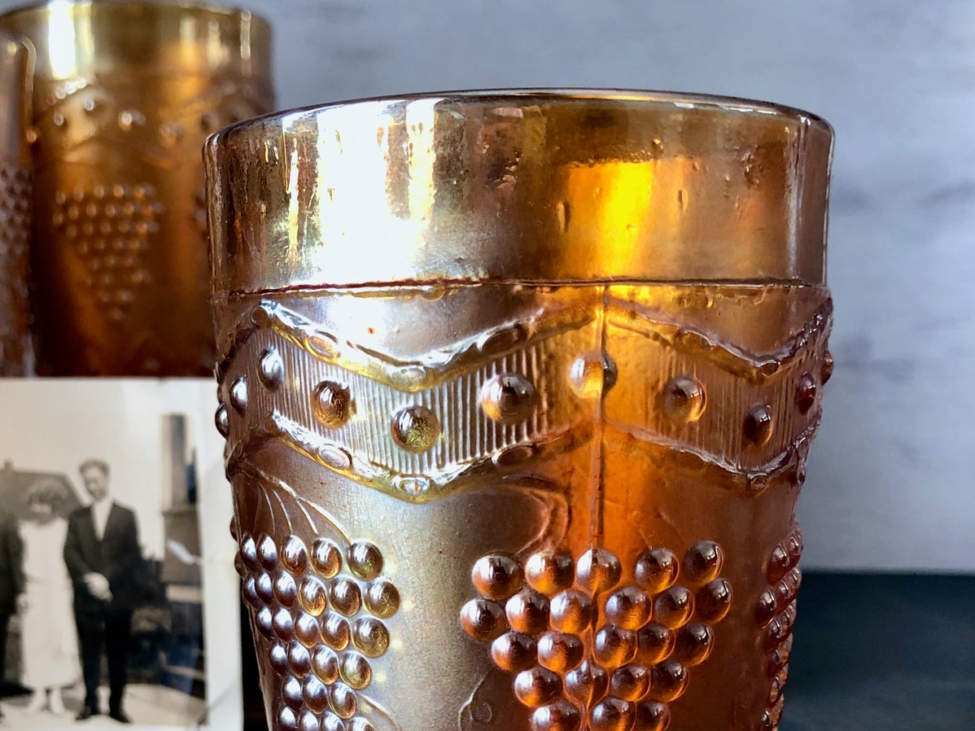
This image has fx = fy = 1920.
Operator: Can you estimate how long the tumbler rim @ [520, 188] is?
Robot: 66 millimetres
Operator: Estimate, in the real 3D scene, the distance from the tumbler rim @ [520, 188] to the marigold carnival glass tumbler @ [518, 544].
Robot: 38 millimetres
